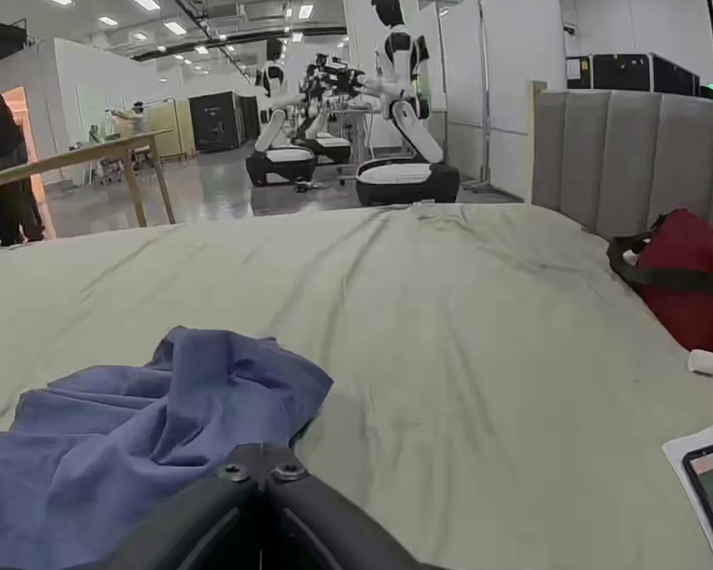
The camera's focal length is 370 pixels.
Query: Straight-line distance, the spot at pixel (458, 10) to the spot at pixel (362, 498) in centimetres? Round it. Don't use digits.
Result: four hundred six centimetres
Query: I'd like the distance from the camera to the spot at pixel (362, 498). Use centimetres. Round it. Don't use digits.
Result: twenty-seven centimetres
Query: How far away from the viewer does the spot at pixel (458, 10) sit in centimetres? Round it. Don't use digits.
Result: three hundred centimetres
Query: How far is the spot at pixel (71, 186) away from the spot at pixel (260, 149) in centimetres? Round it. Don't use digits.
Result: four hundred forty-six centimetres
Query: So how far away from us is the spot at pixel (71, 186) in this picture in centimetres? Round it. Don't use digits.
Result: five hundred thirty centimetres
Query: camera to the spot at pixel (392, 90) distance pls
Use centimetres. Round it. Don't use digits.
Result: two hundred twenty centimetres
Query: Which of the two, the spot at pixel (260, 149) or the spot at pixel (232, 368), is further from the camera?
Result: the spot at pixel (260, 149)
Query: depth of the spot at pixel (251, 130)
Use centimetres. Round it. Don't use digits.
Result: seven hundred forty-three centimetres
